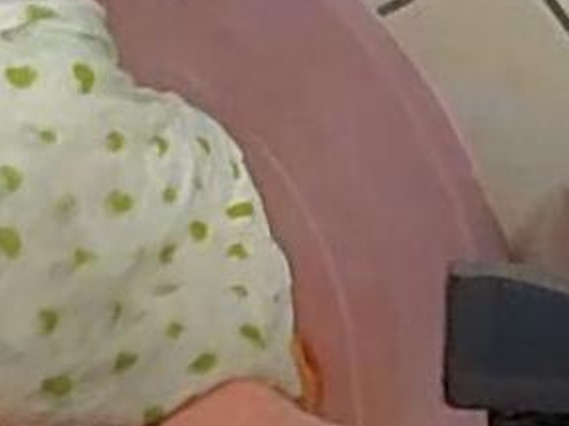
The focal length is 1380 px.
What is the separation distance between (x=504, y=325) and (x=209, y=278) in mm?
87

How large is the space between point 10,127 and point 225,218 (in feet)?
0.274

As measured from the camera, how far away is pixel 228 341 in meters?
0.360

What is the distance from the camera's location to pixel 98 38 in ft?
1.184

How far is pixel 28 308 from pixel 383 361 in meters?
0.318

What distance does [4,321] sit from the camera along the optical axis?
331mm

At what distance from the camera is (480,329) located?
32.3 cm

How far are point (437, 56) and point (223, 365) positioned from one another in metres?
0.413

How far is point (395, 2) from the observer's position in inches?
29.81

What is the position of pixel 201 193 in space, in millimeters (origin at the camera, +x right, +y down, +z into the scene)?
(-24, -6, 391)

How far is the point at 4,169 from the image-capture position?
0.335m

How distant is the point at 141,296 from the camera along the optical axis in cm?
35.7

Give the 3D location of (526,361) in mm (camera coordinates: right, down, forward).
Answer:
(53, 33, 321)

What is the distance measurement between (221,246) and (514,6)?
0.417 meters

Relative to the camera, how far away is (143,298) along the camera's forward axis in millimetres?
357

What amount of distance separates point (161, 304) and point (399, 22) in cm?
42.3

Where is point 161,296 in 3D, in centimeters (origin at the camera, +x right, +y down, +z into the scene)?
(-3.2, 2.2, 36.2)

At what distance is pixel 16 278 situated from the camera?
0.332 m
